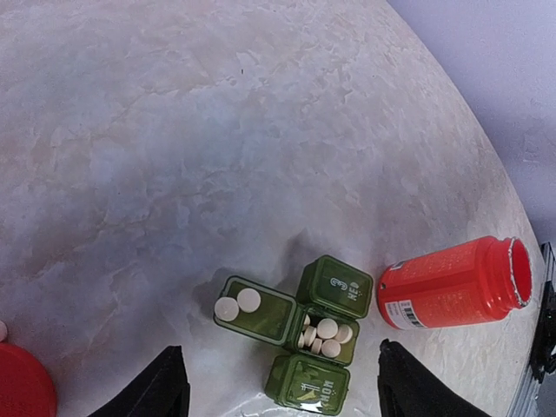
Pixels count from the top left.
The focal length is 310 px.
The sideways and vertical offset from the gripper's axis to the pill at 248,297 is 17mm left and 21mm down.
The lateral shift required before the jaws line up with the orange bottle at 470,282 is 106mm right.
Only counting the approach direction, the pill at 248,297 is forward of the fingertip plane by 55mm.
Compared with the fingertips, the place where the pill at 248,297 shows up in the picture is higher.
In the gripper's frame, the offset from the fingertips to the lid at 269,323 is 6mm left, 34mm down and 49mm forward.
